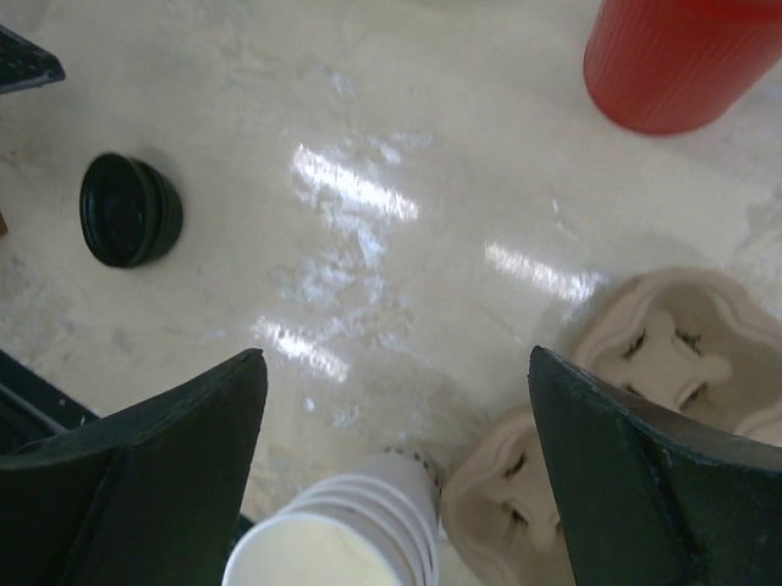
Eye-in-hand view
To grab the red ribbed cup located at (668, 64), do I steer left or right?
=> Right, I think.
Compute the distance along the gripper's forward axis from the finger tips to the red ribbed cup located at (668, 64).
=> 16.8 cm forward.
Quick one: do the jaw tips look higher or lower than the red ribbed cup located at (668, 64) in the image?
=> In the image, the jaw tips appear lower than the red ribbed cup located at (668, 64).
